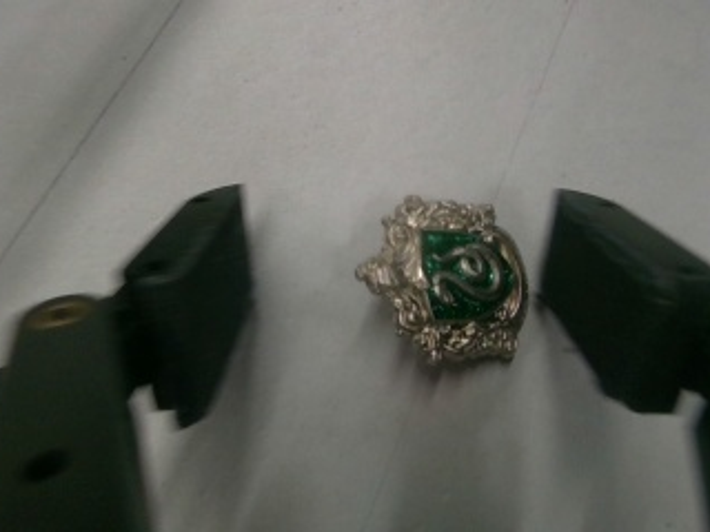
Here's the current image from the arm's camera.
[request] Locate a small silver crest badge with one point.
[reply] column 458, row 284
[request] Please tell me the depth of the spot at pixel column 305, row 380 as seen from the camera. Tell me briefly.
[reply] I'd say 100 mm.
